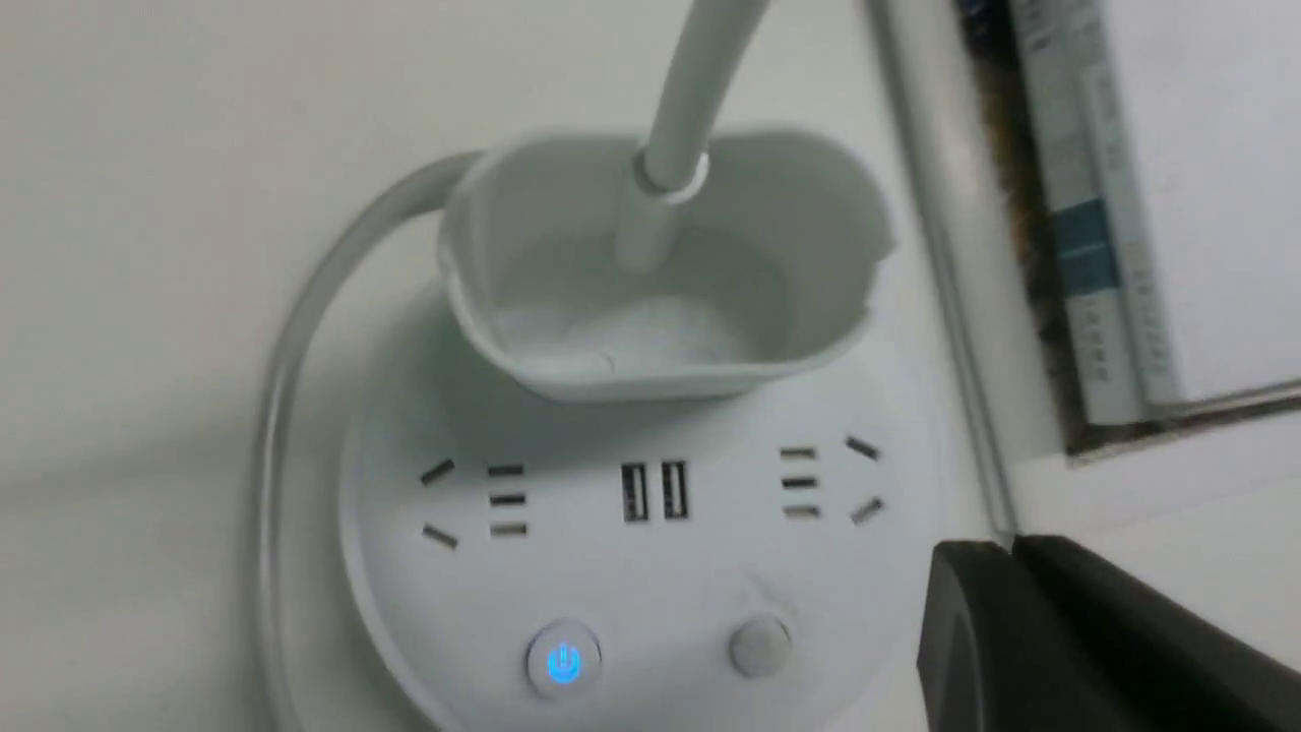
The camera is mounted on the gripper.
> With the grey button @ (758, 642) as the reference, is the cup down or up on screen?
up
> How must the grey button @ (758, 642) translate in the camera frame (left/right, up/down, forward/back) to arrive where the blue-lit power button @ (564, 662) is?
1.6 inches to the left, 0.1 inches down, 0.2 inches back
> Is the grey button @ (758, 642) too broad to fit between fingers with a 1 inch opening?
no
